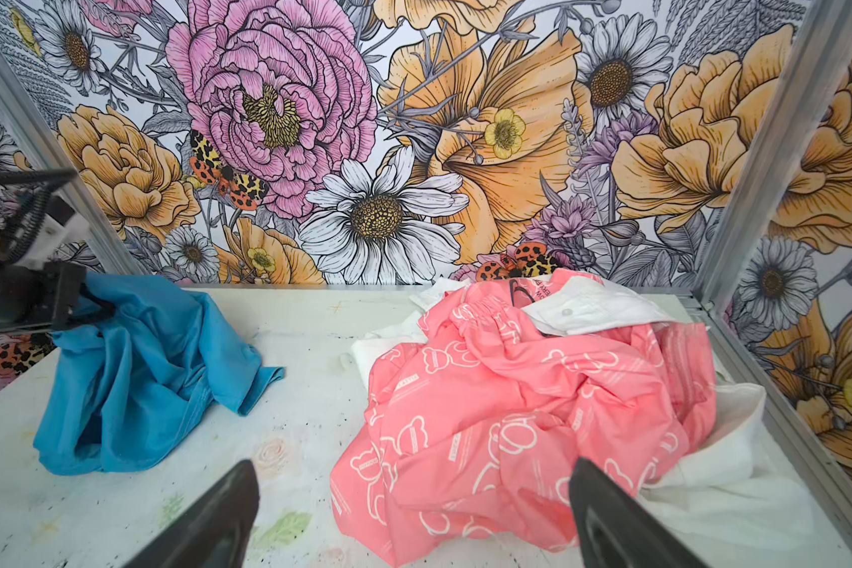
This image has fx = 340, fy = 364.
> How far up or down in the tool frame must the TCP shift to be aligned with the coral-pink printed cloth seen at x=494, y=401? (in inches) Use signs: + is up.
-5.2
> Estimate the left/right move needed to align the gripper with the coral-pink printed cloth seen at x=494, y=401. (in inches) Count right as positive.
+2.9
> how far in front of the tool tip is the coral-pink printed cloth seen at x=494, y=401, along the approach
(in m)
0.161
